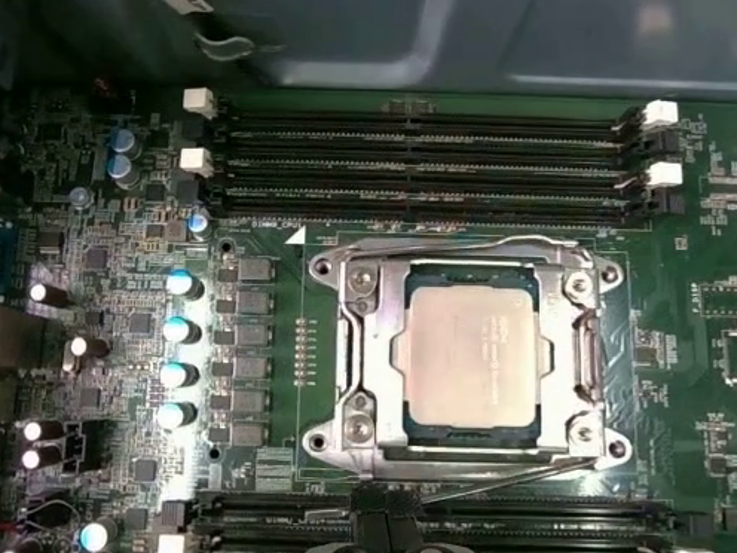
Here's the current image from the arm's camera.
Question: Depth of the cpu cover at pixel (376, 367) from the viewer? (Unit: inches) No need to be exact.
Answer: 7 in.

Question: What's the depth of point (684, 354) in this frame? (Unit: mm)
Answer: 193 mm.

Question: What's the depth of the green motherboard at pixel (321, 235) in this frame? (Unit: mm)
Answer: 195 mm.

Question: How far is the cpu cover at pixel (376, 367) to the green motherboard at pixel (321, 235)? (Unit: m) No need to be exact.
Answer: 0.05 m.

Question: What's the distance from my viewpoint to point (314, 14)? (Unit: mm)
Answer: 173 mm.

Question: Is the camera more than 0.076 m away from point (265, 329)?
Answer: Yes.

